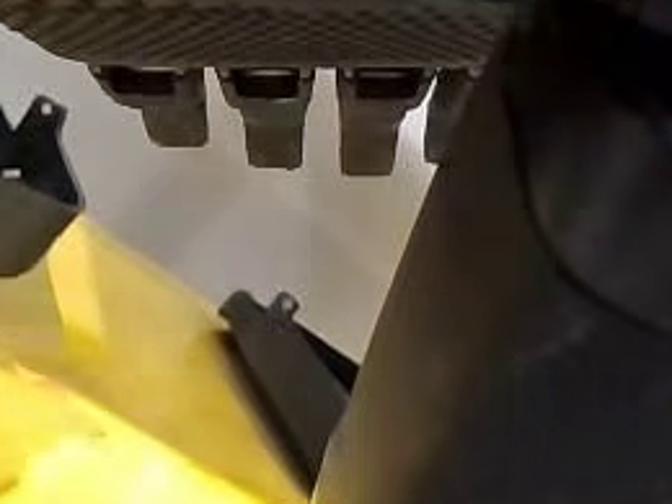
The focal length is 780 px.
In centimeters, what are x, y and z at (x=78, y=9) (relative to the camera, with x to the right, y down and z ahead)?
(-2.5, -2.4, 7.6)

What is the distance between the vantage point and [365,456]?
0.084 metres

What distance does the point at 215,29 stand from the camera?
77 millimetres

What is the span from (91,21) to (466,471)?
0.190 ft

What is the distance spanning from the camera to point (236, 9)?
0.236ft

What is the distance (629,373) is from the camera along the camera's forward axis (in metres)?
0.065

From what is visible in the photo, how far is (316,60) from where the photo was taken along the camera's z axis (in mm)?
83

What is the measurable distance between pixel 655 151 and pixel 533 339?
2.0 centimetres

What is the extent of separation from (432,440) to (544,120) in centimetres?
3.3

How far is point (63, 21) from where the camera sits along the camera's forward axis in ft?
0.258

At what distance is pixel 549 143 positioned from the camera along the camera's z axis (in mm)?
63

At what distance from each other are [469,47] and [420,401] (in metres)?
0.035

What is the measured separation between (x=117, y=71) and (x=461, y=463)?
65 mm

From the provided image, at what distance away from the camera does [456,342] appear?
0.244 feet

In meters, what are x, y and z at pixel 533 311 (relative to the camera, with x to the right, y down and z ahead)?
(0.017, 0.005, 0.068)

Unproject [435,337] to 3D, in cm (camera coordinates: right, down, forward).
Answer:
(1.0, 0.8, 7.6)

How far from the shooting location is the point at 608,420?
67 millimetres
